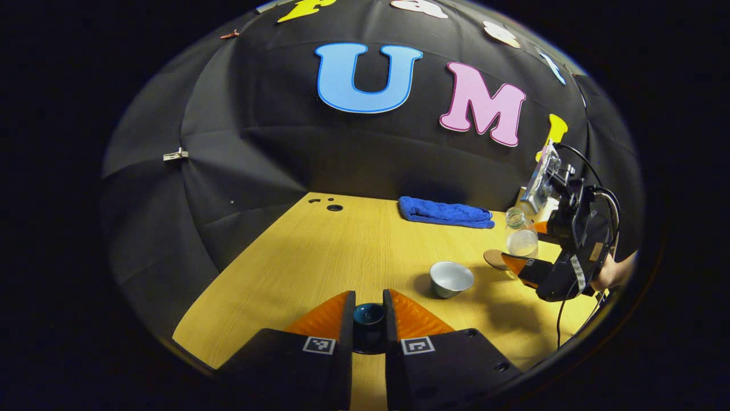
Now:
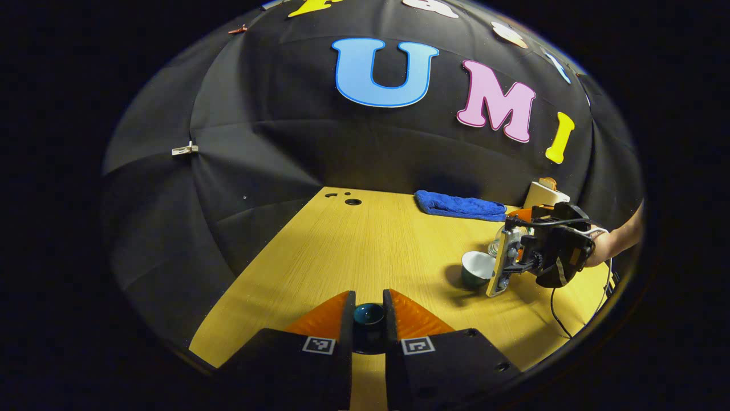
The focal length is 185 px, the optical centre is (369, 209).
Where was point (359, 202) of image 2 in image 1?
[341, 208]
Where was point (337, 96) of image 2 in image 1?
[318, 103]
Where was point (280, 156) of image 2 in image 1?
[266, 162]
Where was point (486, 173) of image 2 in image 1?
[472, 178]
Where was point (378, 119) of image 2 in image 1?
[360, 125]
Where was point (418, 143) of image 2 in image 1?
[400, 149]
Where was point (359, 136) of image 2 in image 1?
[340, 142]
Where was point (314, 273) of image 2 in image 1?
[287, 277]
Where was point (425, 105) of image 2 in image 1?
[407, 110]
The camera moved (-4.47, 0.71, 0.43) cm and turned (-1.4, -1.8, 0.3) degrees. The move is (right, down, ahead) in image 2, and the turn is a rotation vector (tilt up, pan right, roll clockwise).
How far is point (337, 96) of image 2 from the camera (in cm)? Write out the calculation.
Same point in image 1: (318, 103)
Lens distortion: too large to triangulate
Depth by eye: about 47.5 cm
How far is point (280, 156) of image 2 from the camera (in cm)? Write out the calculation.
Same point in image 1: (266, 162)
Lens distortion: too large to triangulate
Depth by eye: about 61.3 cm
